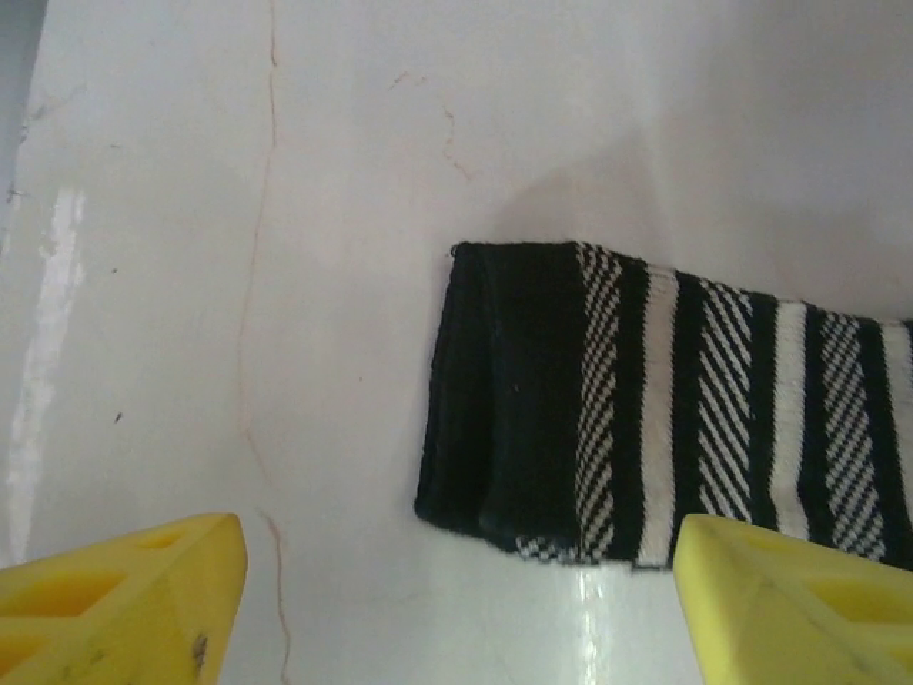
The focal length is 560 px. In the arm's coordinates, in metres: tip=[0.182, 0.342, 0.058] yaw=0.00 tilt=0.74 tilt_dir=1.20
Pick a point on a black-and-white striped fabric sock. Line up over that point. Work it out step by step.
Black-and-white striped fabric sock: at (731, 403)
Spot straight below the gripper: (400, 516)
Offset right in the image ≈ 0.096 m
Offset up in the image ≈ 0.031 m
Image right, in the arm's axes = (cos(yaw), sin(yaw)) = (cos(0.00), sin(0.00)) = (1.000, 0.000)
Image up, in the arm's axes = (-sin(yaw), cos(yaw)) = (0.000, 1.000)
Move = offset right × image right + offset up × image up = 0.096 × (1.000, 0.000) + 0.031 × (0.000, 1.000) = (0.096, 0.031) m
Target = tip + move = (0.182, 0.342) + (0.096, 0.031) = (0.278, 0.373) m
Distance to move = √(0.096² + 0.031²) = 0.101 m
Lined up to begin with (within 0.02 m)? 0.101 ≥ 0.02, so no
